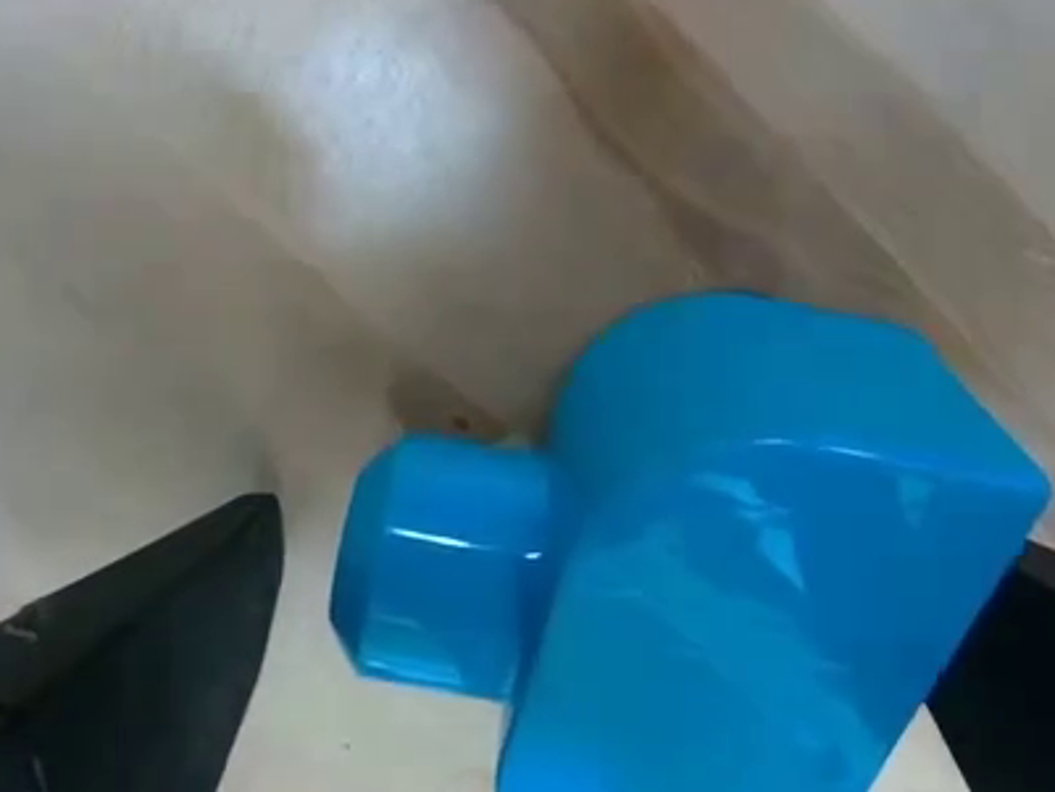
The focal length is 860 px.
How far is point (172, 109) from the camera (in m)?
0.086
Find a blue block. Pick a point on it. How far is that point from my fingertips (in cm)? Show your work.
Where the fingertips would meet: pixel (599, 536), depth ≈ 10.9 cm
Blue block: pixel (698, 580), depth ≈ 7.4 cm
Ahead = object depth - fingertip depth = 7.4 - 10.9 = -3.5 cm
Right of the fingertips ≈ 0.5 cm
Down from the fingertips ≈ -0.2 cm
Distance = √(ahead² + right² + down²) = √((-3.5)² + 0.5² + (-0.2)²) = 3.5 cm
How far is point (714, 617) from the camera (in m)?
0.076
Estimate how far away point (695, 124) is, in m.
0.085
